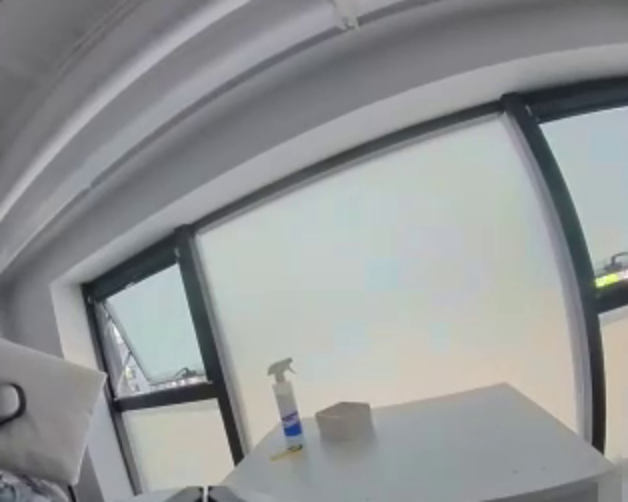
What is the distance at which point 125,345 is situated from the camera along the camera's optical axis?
5.540 ft

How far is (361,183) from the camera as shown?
1.467m

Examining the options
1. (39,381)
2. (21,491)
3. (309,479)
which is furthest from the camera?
(21,491)

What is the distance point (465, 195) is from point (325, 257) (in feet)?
2.152

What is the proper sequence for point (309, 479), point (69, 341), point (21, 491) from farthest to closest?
point (69, 341) > point (21, 491) > point (309, 479)

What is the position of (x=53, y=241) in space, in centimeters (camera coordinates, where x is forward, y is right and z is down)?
(143.2, -153.4, -17.1)

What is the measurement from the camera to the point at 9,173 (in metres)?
0.880

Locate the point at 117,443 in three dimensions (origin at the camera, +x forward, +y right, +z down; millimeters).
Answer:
(1356, -1203, 1181)

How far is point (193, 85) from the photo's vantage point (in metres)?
0.978

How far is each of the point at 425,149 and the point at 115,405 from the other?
221.6 cm

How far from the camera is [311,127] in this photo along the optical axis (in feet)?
3.821

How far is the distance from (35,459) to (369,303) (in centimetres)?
132.4

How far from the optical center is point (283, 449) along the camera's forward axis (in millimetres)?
724

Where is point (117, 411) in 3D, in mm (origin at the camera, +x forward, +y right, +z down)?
(1438, -1216, 976)

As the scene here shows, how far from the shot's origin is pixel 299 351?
1.383 meters

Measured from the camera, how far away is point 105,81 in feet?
2.597

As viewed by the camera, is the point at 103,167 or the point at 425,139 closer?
the point at 103,167

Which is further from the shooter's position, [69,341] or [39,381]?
[69,341]

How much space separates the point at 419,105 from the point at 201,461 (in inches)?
78.11

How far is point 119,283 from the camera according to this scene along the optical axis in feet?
5.214

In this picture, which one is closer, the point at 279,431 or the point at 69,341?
the point at 279,431

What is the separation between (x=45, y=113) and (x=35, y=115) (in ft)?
0.473

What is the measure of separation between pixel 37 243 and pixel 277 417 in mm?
1749
